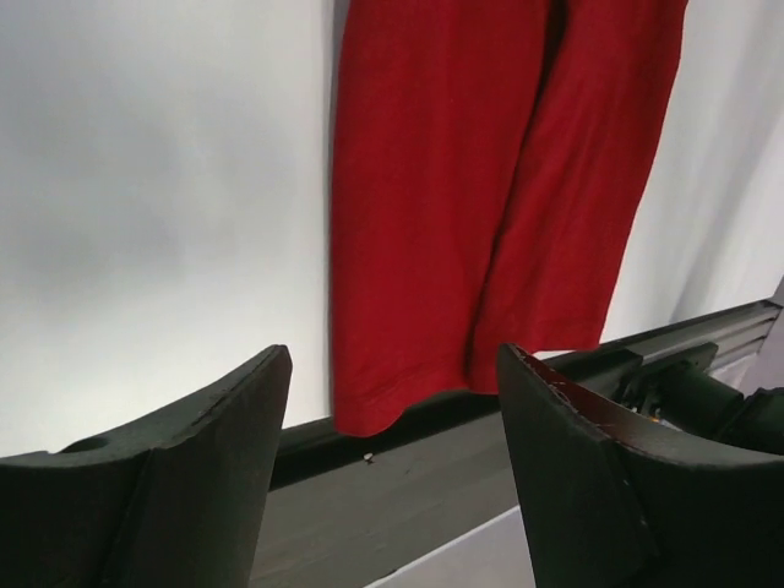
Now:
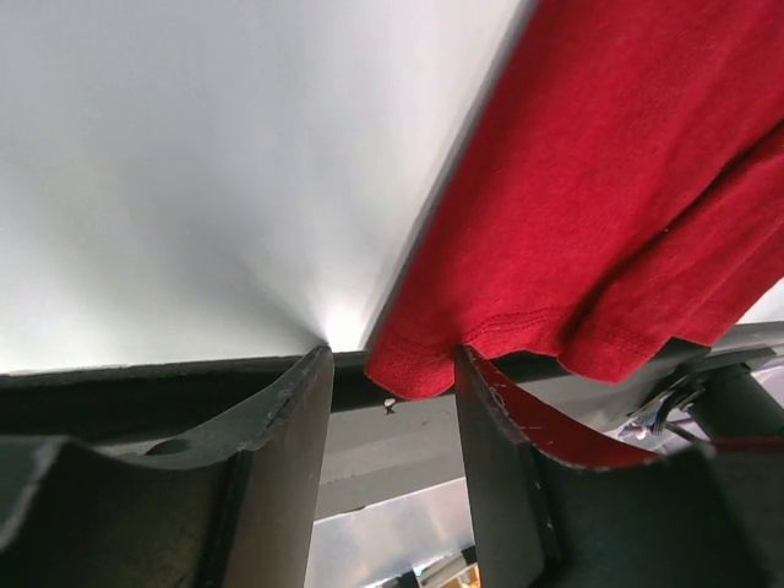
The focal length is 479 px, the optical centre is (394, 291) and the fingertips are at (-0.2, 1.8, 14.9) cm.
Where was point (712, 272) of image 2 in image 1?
[532, 299]
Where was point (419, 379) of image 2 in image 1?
[365, 420]
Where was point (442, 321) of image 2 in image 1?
[362, 378]
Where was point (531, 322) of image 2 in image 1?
[434, 368]
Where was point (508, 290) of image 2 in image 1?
[403, 349]
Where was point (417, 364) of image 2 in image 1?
[359, 410]
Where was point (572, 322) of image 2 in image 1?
[464, 361]
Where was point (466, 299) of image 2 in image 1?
[373, 361]
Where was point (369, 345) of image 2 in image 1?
[331, 412]
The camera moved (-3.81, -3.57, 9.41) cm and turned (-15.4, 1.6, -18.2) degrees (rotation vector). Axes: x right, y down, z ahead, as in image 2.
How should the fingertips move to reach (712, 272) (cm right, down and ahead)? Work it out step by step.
Same point in image 1: (532, 299)
Lens distortion: small
Corrected for the turn = (532, 299) rotated by (15.4, -1.6, 18.2) degrees = (531, 212)
Shift in x = 531 - 712 = -181 px
Pixels from centre = 531 - 394 = 137 px
Depth = (focal length × move right - pixels from centre × move ahead) / shift = (479 × (-3.81) - 137 × 9.41) / (-181) = (-1824.99 - 1289.17) / (-181) = -3114.16 / (-181) = 17.2 cm
Right of the camera = (x - centre x) × depth / focal length = (712 - 394) × 17.2 / 479 = 11.4 cm
Down from the camera = (y - centre y) × depth / focal length = (272 - 291) × 17.2 / 479 = -0.7 cm
Offset = (right, down, depth) - fingertips = (11.4, -0.7, 17.2) - (-0.2, 1.8, 14.9) = (11.6, -2.5, 2.3) cm
Between the fingers? no
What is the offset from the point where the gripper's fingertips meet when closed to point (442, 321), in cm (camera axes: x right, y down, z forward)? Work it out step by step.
Same point in image 1: (362, 378)
Lens distortion: small
Corrected for the turn = (362, 378) rotated by (15.4, -1.6, 18.2) degrees = (344, 234)
Shift in x = 344 - 442 = -98 px
Pixels from centre = 344 - 394 = -50 px
Depth = (focal length × move right - pixels from centre × move ahead) / shift = (479 × (-3.81) - (-50) × 9.41) / (-98) = (-1824.99 - (-470.5)) / (-98) = -1354.49 / (-98) = 13.8 cm
Right of the camera = (x - centre x) × depth / focal length = (442 - 394) × 13.8 / 479 = 1.4 cm
Down from the camera = (y - centre y) × depth / focal length = (321 - 291) × 13.8 / 479 = 0.9 cm
Offset = (right, down, depth) - fingertips = (1.4, 0.9, 13.8) - (-0.2, 1.8, 14.9) = (1.6, -0.9, -1.1) cm
Between the fingers? maybe
